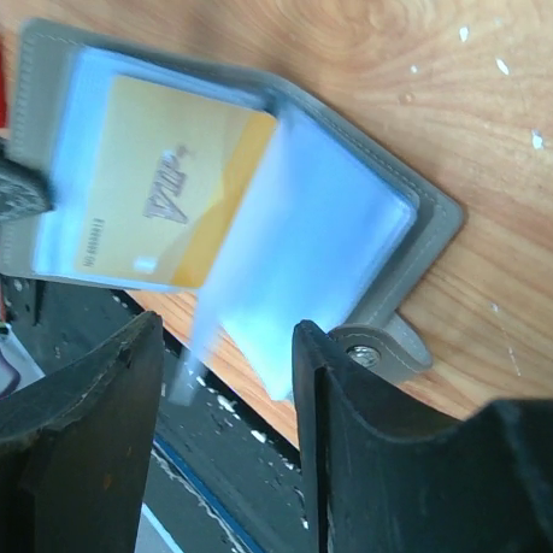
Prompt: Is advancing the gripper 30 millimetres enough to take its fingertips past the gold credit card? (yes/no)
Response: no

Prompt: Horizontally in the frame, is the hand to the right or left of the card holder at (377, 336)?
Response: left

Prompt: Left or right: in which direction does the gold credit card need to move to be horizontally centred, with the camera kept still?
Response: right

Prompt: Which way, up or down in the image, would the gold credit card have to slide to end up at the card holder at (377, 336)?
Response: down

